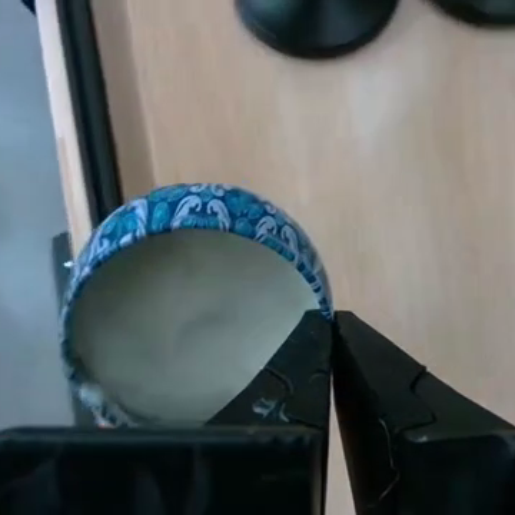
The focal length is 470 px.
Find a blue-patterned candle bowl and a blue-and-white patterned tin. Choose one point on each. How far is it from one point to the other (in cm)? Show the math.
Blue-patterned candle bowl: at (196, 283), depth ≈ 10.7 cm
Blue-and-white patterned tin: at (183, 206), depth ≈ 9.5 cm
Offset in the image plane ≈ 1.6 cm
Depth offset = 10.7 - 9.5 = 1.2 cm
Distance = √(offset in the image plane² + depth offset²) = √(1.6² + 1.2²) = 2.0 cm
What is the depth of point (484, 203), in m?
0.176
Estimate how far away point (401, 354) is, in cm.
8.1
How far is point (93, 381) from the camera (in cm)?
11.0
